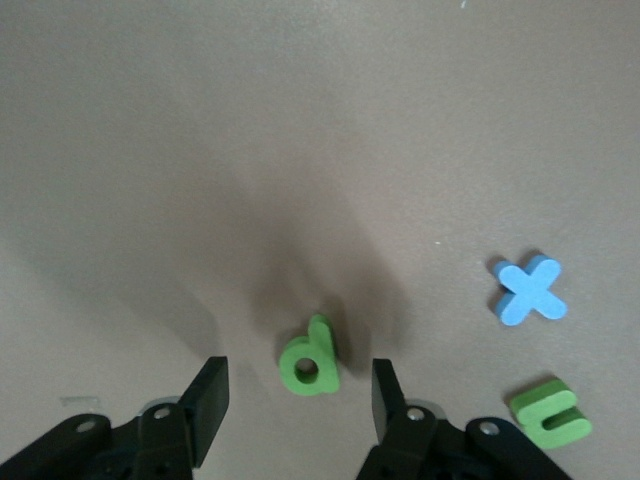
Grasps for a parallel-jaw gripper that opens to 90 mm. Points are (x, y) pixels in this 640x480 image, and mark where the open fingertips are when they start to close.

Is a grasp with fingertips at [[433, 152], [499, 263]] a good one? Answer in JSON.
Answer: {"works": false, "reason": "finger_hits_object"}

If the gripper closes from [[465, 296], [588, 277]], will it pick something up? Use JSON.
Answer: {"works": true}

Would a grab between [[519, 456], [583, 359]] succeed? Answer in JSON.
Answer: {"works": true}

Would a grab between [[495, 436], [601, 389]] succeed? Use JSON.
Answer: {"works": true}

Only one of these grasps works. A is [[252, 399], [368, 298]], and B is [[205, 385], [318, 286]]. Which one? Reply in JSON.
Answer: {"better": "A", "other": "misses"}

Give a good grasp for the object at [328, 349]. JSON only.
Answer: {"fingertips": [[255, 360], [362, 346]]}

